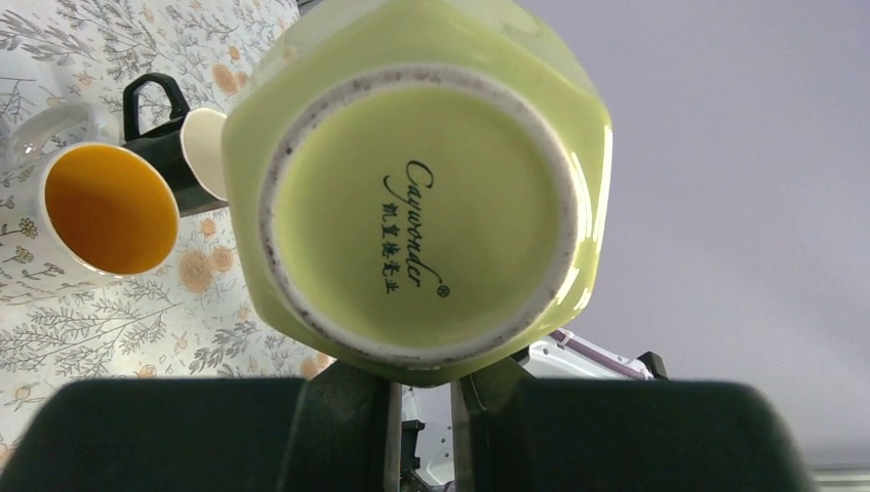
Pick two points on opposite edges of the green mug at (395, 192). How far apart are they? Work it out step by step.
Real size ≈ 6.5 cm
Edges: (229, 192), (606, 192)
Size in the image = 606 - 229 = 377 px
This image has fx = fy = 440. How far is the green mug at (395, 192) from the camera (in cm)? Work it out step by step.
Distance from the camera = focal length × real size / size in the image = 440 × 6.5 / 377 = 7.6 cm
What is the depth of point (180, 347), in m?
0.43
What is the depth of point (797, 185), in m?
0.67
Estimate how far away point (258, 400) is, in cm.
3.3
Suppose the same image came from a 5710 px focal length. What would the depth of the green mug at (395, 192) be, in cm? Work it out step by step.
Distance from the camera = focal length × real size / size in the image = 5710 × 6.5 / 377 = 98.4 cm
